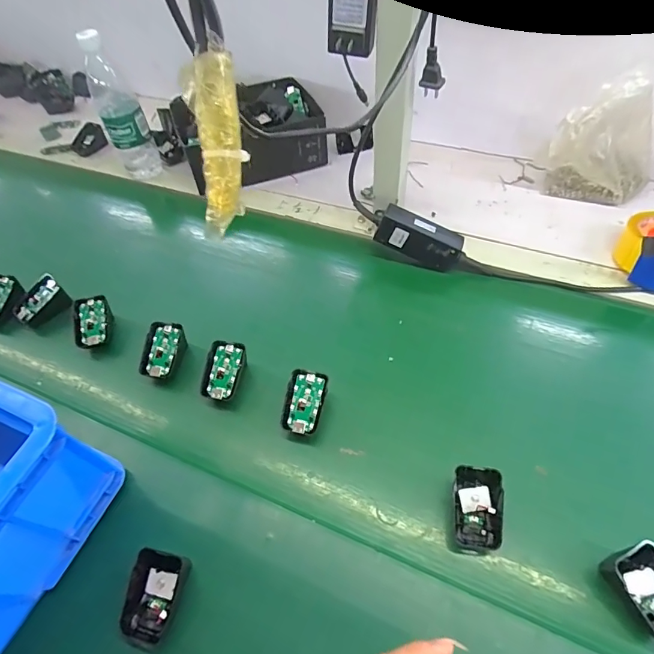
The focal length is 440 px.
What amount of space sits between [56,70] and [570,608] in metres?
1.419

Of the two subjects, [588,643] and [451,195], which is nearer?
[588,643]

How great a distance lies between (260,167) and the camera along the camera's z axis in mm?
804

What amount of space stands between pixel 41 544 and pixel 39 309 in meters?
0.350

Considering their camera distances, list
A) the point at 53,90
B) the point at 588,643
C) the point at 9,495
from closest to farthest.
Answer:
1. the point at 9,495
2. the point at 588,643
3. the point at 53,90

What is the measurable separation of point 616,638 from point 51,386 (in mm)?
641

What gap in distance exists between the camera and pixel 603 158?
646 mm

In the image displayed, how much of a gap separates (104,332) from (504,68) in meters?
0.707

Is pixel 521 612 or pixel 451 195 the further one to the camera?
pixel 451 195

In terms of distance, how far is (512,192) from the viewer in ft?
2.371

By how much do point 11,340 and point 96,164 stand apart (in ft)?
1.513

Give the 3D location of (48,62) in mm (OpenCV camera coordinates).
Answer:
(-676, -641, 1063)

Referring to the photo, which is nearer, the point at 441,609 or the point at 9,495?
the point at 9,495

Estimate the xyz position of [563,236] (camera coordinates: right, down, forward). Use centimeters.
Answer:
(34.7, -13.4, 64.5)

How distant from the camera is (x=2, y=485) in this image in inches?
12.77

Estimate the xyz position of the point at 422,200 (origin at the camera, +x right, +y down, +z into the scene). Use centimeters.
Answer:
(15.5, -20.7, 71.5)

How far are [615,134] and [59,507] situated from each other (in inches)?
32.56

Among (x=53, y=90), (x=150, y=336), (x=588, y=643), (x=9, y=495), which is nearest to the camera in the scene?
(x=9, y=495)

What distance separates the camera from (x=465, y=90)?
70.3cm

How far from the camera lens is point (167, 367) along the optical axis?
1.753 ft

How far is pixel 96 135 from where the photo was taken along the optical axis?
894 mm

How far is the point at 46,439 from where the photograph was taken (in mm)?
345

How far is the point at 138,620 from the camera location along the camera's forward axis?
382 mm
